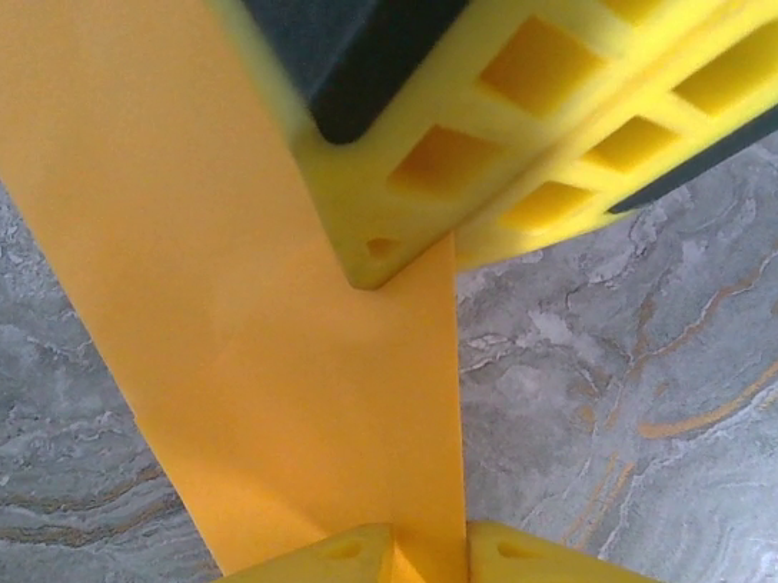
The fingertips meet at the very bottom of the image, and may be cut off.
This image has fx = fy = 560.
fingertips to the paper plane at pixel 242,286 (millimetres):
61
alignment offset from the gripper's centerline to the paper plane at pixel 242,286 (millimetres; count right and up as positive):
-36, 35
